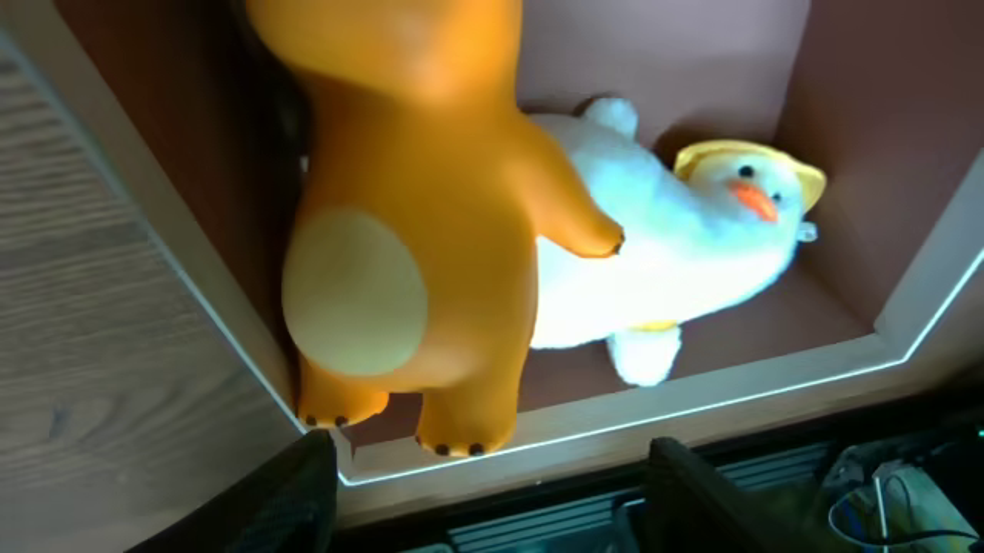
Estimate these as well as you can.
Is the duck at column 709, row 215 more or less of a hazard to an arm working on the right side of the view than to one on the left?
more

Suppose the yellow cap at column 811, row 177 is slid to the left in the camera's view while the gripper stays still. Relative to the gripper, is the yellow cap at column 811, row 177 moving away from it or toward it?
toward it

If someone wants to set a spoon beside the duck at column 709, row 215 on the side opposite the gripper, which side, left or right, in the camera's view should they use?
right

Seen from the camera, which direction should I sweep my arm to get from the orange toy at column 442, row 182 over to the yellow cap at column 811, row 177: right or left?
right

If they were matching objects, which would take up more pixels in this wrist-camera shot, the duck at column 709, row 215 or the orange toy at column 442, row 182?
the orange toy

